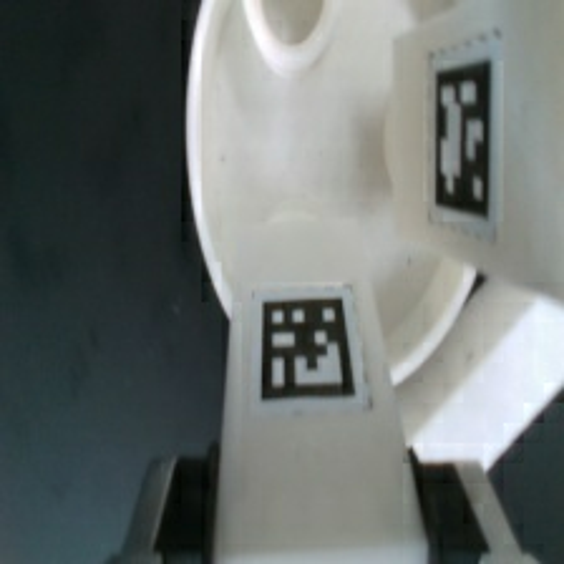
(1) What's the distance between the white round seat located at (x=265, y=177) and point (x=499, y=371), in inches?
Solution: ~3.6in
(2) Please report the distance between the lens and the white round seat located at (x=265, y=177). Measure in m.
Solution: Around 0.155m.
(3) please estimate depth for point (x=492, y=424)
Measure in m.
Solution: Roughly 0.134m from the viewpoint.
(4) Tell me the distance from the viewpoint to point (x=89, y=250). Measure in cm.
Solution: Somewhere near 16.4cm.
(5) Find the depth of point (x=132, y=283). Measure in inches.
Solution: About 6.5in.
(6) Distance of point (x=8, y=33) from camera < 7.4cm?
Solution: no
